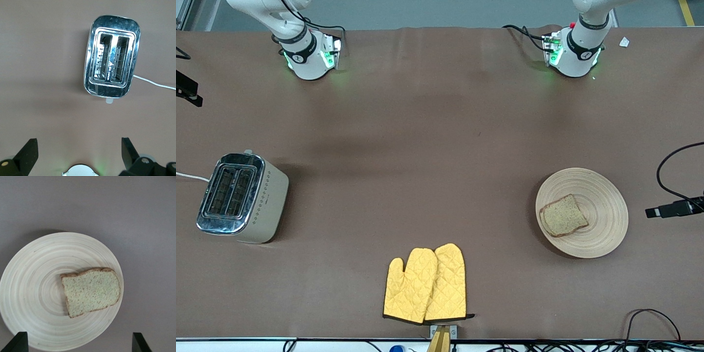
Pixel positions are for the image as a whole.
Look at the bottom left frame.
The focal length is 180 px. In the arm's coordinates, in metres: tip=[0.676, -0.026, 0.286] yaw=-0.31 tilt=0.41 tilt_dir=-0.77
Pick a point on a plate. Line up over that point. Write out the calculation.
Plate: at (30, 297)
Going straight down, the gripper lands at: (43, 274)
Error right in the picture ≈ -0.034 m
Error up in the picture ≈ -0.052 m
Picture right, in the arm's axes = (cos(yaw), sin(yaw)) = (cos(-0.31), sin(-0.31)) = (0.952, -0.305)
Picture up, in the arm's axes = (-sin(yaw), cos(yaw)) = (0.305, 0.952)
Move = error right × picture right + error up × picture up = -0.034 × (0.952, -0.305) + (-0.052) × (0.305, 0.952) = (-0.048, -0.039) m
Goal = tip + move = (0.676, -0.026) + (-0.048, -0.039) = (0.628, -0.065) m
Distance to move = √((-0.048)² + (-0.039)²) = 0.062 m
Lined up to begin with (within 0.02 m)? 0.062 ≥ 0.02, so no
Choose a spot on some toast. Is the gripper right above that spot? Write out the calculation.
Toast: at (90, 291)
Going straight down, the gripper lands at: (43, 274)
Error right in the picture ≈ 0.110 m
Error up in the picture ≈ -0.051 m
Picture right, in the arm's axes = (cos(yaw), sin(yaw)) = (cos(-0.31), sin(-0.31)) = (0.952, -0.305)
Picture up, in the arm's axes = (-sin(yaw), cos(yaw)) = (0.305, 0.952)
Move = error right × picture right + error up × picture up = 0.110 × (0.952, -0.305) + (-0.051) × (0.305, 0.952) = (0.089, -0.082) m
Goal = tip + move = (0.676, -0.026) + (0.089, -0.082) = (0.765, -0.108) m
Distance to move = √(0.089² + (-0.082)²) = 0.121 m
Lined up (within 0.02 m)? 0.121 ≥ 0.02, so no
